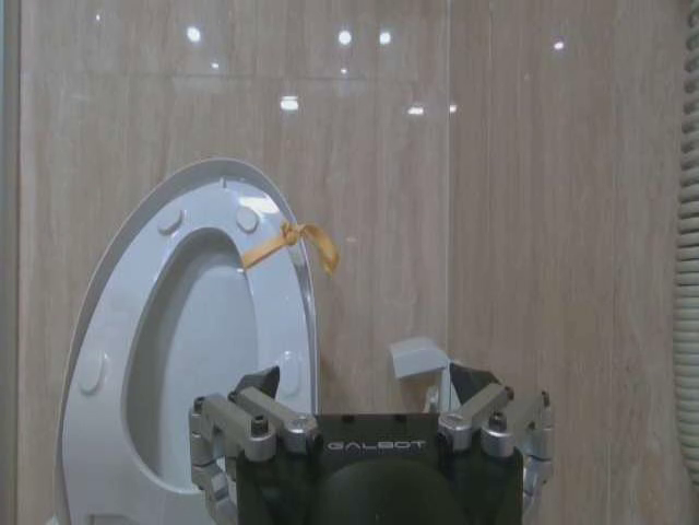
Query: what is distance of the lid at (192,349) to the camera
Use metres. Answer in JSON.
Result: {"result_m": 0.59}
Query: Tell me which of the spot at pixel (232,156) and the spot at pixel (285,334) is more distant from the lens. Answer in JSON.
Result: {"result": "spot at pixel (232,156)"}
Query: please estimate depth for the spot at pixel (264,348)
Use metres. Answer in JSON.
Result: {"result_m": 0.53}
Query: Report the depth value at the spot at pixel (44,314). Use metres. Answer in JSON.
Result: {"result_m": 0.81}
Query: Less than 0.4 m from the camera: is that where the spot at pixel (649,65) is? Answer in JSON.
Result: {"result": true}
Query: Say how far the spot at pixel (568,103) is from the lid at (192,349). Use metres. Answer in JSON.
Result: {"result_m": 0.60}
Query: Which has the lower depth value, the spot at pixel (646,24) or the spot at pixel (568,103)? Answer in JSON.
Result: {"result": "spot at pixel (646,24)"}
